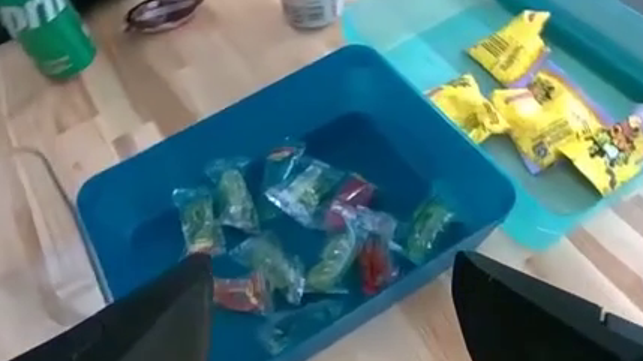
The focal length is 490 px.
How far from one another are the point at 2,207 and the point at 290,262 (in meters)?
0.28

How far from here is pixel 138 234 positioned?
1.282ft

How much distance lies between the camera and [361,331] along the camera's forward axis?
1.113 ft

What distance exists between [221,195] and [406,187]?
14.9cm

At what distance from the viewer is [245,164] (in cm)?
40.8

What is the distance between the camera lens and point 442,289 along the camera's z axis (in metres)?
0.35

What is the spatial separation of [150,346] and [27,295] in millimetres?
374

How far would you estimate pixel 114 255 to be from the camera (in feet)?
1.16

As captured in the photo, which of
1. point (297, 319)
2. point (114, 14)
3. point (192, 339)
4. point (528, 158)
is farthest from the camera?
point (114, 14)

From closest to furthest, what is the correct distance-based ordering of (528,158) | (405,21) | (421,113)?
(421,113)
(528,158)
(405,21)

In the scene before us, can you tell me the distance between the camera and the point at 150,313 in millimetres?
73

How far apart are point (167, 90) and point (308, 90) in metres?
0.16

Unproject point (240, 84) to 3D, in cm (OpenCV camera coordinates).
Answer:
(-8.0, -9.5, 47.8)

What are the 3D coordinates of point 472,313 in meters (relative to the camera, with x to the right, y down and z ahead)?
(0.030, 0.026, 0.097)

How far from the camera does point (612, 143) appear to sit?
1.248ft

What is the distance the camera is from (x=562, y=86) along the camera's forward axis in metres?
0.41

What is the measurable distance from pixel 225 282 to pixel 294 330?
6.4 centimetres

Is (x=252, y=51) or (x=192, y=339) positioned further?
(x=252, y=51)

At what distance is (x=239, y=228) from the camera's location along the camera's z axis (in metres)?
0.38

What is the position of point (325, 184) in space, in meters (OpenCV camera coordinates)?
(0.003, 0.004, 0.390)

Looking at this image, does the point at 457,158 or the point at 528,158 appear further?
the point at 528,158

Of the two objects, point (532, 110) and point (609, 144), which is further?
point (532, 110)

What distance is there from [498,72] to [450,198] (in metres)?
0.14
